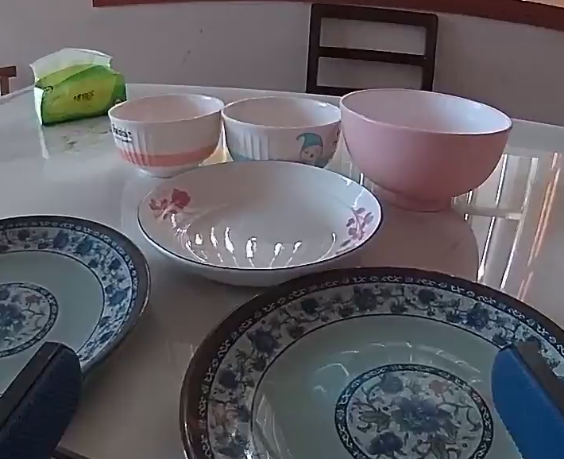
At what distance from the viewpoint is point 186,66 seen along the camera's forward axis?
1.38 m

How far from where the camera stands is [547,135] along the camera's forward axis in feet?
2.13

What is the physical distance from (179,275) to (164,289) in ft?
0.06

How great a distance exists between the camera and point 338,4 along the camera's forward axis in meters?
1.21

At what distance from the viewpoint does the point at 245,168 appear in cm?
40.6

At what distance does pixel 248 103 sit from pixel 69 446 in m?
0.37

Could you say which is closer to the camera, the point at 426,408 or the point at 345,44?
the point at 426,408

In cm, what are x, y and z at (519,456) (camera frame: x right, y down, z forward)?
(10.0, 9.7, 17.4)

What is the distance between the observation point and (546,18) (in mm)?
1108

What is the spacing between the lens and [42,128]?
61.3 centimetres

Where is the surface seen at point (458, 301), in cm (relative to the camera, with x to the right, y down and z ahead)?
(9.7, 4.0, 25.5)

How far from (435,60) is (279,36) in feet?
1.44

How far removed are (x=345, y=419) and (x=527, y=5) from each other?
4.276 ft

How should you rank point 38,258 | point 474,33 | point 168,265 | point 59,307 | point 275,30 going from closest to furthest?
point 59,307 < point 38,258 < point 168,265 < point 474,33 < point 275,30

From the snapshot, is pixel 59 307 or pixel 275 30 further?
pixel 275 30

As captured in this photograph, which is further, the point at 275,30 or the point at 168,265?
the point at 275,30

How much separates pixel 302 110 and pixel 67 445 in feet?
1.28

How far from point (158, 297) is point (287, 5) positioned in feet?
3.81

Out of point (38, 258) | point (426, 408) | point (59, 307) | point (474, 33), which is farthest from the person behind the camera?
point (474, 33)

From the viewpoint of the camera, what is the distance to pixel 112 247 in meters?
0.29

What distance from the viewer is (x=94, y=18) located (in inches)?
53.59

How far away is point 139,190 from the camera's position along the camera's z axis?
433 millimetres

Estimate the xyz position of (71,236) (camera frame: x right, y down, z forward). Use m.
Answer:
(-0.139, 0.006, 0.301)
